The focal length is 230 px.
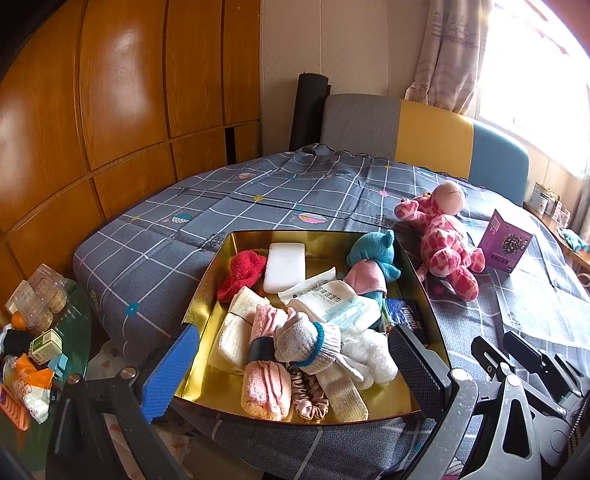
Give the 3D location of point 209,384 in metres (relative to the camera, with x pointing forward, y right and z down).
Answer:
(0.203, -0.089, 0.137)

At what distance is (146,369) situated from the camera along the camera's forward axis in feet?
0.206

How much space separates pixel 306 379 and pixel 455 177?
1.048 metres

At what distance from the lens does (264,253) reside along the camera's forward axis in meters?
0.372

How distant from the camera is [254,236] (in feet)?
1.183

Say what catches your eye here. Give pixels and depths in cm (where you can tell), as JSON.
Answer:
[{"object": "purple carton", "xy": [505, 244]}, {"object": "cluttered glass side table", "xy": [77, 329]}, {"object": "pink spotted plush giraffe", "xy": [443, 240], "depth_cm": 28.7}, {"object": "gold tin box", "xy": [207, 292], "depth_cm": 27.7}, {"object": "glove", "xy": [310, 342], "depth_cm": 17.9}, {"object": "blue plush bear", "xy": [372, 251], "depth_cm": 29.6}]

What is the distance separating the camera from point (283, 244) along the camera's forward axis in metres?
0.362

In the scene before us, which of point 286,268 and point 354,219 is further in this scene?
point 354,219

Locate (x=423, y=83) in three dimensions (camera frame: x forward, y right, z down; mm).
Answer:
(747, 661, -881)

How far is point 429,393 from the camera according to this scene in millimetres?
62

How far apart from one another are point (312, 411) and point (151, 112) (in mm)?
993

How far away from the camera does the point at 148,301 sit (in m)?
0.295

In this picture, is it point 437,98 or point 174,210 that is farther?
point 437,98

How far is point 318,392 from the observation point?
18.6cm

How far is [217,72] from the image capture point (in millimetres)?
805

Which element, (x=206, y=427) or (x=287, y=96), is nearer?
(x=206, y=427)

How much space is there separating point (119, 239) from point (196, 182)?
353 mm

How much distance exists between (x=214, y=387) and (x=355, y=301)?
18.1 cm
